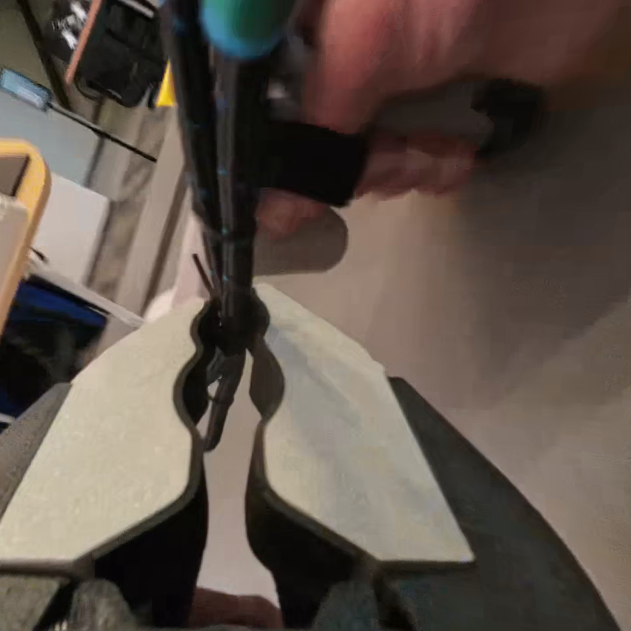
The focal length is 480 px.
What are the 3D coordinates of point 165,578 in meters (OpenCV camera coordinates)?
(-0.023, 0.041, 0.069)

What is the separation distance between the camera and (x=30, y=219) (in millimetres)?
340

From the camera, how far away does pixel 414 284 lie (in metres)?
0.236

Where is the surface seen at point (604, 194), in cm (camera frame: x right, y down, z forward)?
(9.4, -3.9, 18.5)

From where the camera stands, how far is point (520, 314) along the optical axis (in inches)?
7.54

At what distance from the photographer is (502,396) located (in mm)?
185

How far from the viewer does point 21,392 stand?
174.5 centimetres

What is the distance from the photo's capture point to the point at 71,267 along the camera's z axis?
4.358 m

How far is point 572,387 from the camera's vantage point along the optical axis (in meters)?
0.170

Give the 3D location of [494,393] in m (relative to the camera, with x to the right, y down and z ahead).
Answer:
(0.062, 0.029, 0.188)

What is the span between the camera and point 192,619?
17.5cm

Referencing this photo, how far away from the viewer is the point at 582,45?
0.172 metres
